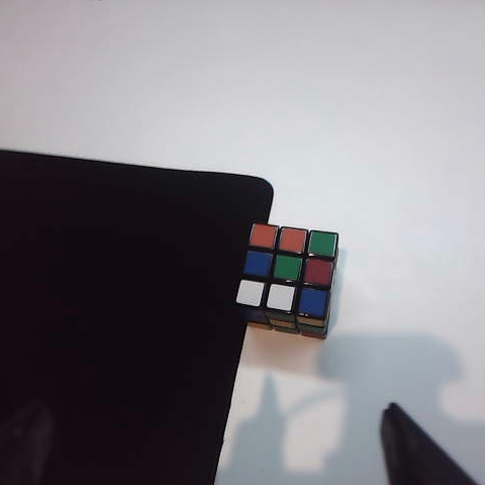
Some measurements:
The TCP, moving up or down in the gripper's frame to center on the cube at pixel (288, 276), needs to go 84 millimeters down.
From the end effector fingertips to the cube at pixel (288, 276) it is 188 millimeters.
